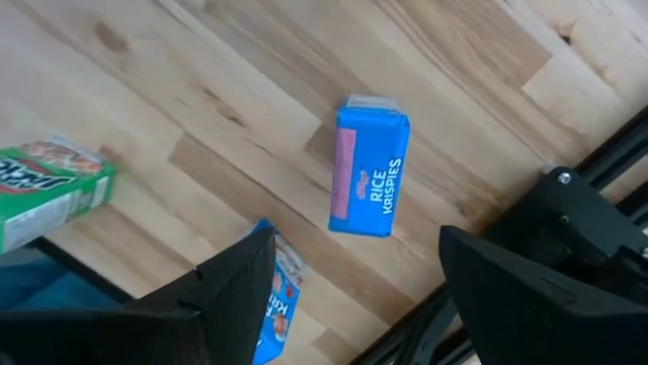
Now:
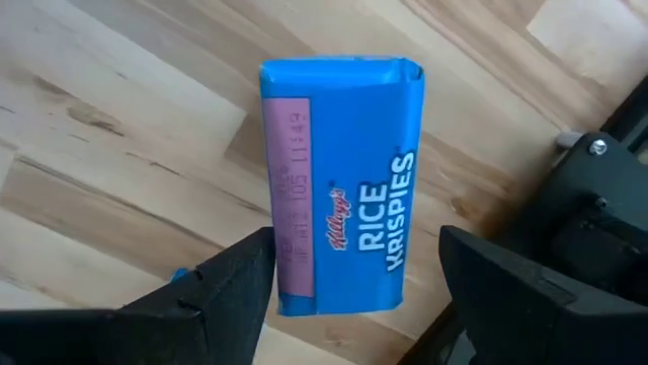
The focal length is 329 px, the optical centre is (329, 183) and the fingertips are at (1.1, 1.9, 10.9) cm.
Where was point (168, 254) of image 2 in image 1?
[256, 207]
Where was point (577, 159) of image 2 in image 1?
[548, 185]
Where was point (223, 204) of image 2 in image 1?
[297, 179]
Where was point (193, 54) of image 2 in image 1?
[296, 84]
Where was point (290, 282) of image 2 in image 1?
[336, 210]
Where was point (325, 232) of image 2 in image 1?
[355, 188]
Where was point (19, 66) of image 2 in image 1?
[197, 81]
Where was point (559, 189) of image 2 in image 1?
[533, 204]
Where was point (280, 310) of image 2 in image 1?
[329, 226]
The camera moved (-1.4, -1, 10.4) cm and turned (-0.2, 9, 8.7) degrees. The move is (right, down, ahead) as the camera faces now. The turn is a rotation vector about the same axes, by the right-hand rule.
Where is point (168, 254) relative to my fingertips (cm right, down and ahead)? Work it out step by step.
Same point in image 1: (256, 207)
Lens distortion: small
Without the rotation = (256, 207) rotated by (0.2, -9, -8.7) degrees = (204, 222)
Disparity in x = 204 − 168 = 36 px
Pixels from centre = 204 − 329 = -125 px
Depth = (focal length × move right − pixels from centre × move ahead) ÷ disparity = (329 × (-1.4) − (-125) × 10.4) ÷ 36 = (-460.6 − (-1300)) ÷ 36 = 839.4 ÷ 36 = 23.3 cm
Right of the camera = (x − centre x) × depth ÷ focal length = (168 − 329) × 23.3 ÷ 329 = -11.4 cm
Down from the camera = (y − centre y) × depth ÷ focal length = (254 − 183) × 23.3 ÷ 329 = 5.0 cm
Offset = (right, down, depth) − fingertips = (-11.4, 5.0, 23.3) − (1.1, 1.9, 10.9) = (-12.5, 3.1, 12.4) cm
Is that point where the fingertips would close? no
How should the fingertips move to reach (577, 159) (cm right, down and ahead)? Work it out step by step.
Same point in image 1: (548, 185)
Lens distortion: small
Without the rotation = (548, 185) rotated by (0.2, -9, -8.7) degrees = (478, 157)
Disparity in x = 478 − 577 = -99 px
Pixels from centre = 478 − 329 = 149 px
Depth = (focal length × move right − pixels from centre × move ahead) ÷ disparity = (329 × (-1.4) − 149 × 10.4) ÷ (-99) = (-460.6 − 1549.6) ÷ (-99) = -2010.2 ÷ (-99) = 20.3 cm
Right of the camera ≈ 15.5 cm
Down from the camera ≈ -1.5 cm
Offset = (right, down, depth) − fingertips = (15.5, -1.5, 20.3) − (1.1, 1.9, 10.9) = (14.4, -3.4, 9.4) cm
Is that point where the fingertips would close? no
